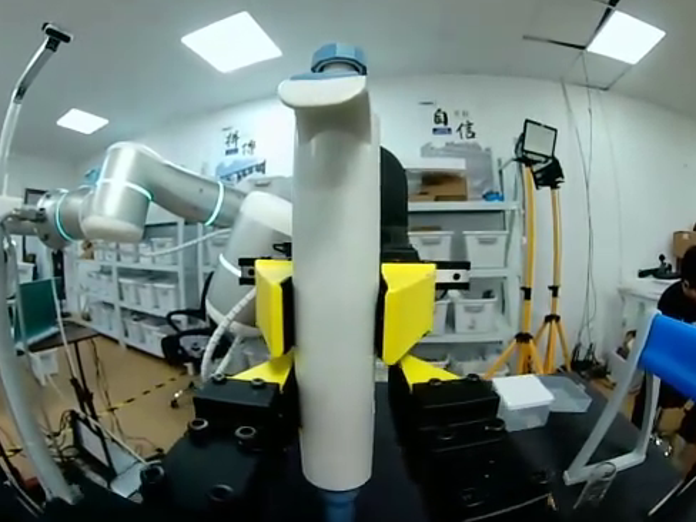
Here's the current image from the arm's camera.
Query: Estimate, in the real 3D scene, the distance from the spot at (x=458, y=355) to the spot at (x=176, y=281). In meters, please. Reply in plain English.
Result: The actual distance between the spot at (x=458, y=355) and the spot at (x=176, y=281) is close to 2.48 m.
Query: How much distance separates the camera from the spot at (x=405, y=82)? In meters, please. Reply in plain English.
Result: The estimated depth of the spot at (x=405, y=82) from the camera is 2.28 m.
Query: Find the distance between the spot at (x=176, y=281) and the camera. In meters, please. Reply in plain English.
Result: The scene depth at the spot at (x=176, y=281) is 2.47 m.
